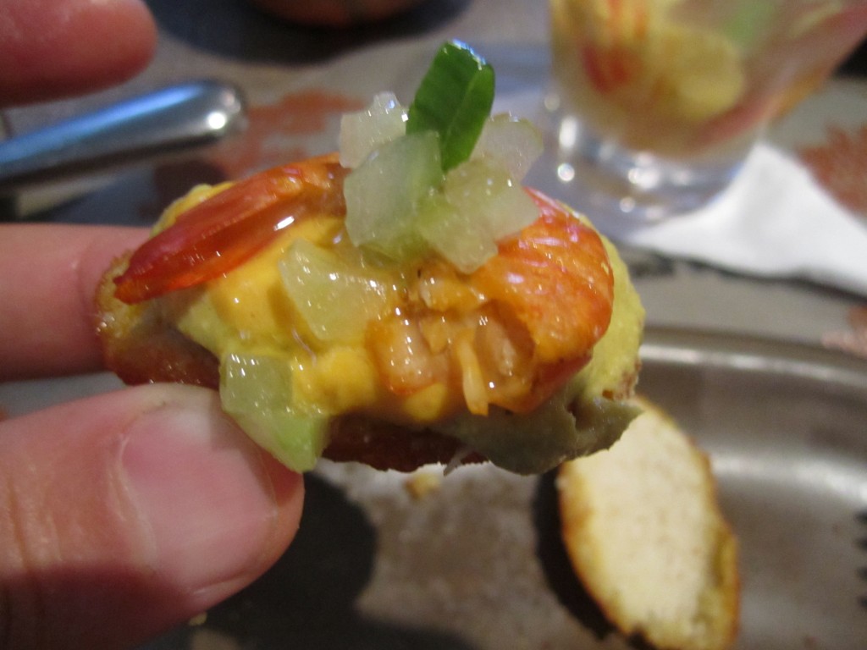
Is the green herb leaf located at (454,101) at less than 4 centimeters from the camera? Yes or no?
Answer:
no
